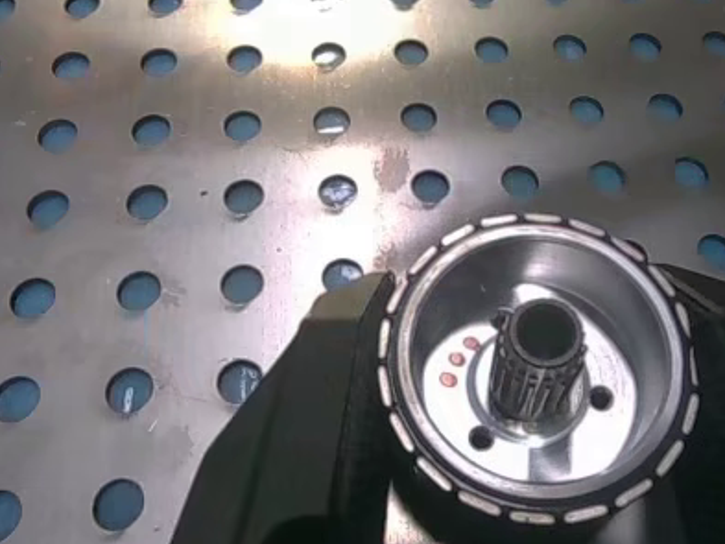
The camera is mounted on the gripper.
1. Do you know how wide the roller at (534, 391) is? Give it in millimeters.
Roughly 37 mm
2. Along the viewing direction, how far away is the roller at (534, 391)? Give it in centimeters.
Roughly 8.5 cm
